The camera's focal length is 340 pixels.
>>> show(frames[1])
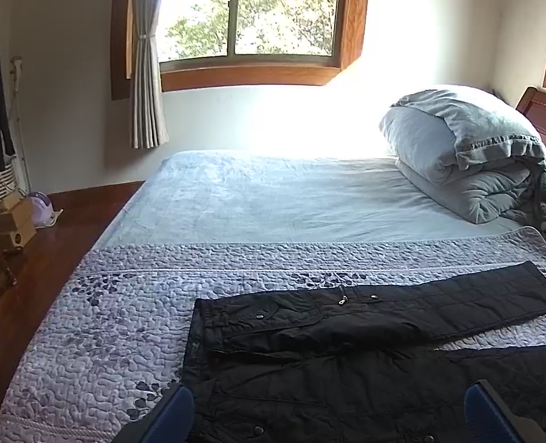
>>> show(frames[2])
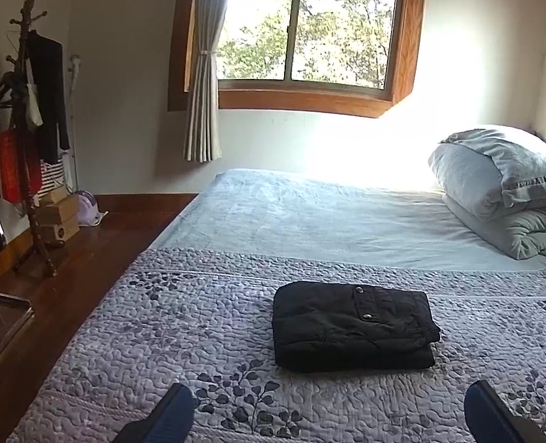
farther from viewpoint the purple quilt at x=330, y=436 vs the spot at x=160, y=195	the spot at x=160, y=195
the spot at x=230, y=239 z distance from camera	1.14 m
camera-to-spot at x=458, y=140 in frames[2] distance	1.53 m
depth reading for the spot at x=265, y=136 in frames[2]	2.34 m
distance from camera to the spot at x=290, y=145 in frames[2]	2.33 m
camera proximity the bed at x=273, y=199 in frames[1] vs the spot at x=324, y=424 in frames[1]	the spot at x=324, y=424 in frames[1]
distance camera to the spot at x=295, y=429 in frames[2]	0.46 m
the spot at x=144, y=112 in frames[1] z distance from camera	2.03 m
